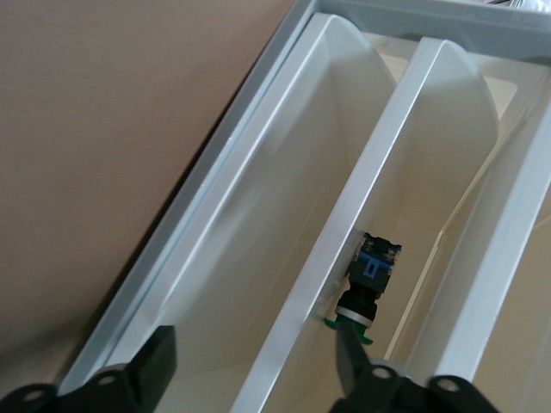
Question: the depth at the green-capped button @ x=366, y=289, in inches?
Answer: 10.0 in

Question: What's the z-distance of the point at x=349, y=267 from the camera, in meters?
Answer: 0.256 m

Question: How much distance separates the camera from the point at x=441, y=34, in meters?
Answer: 0.185 m

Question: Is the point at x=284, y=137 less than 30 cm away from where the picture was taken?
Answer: yes

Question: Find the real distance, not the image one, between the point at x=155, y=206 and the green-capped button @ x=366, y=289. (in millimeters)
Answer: 168 mm

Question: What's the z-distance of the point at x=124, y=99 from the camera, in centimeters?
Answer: 13.1 cm

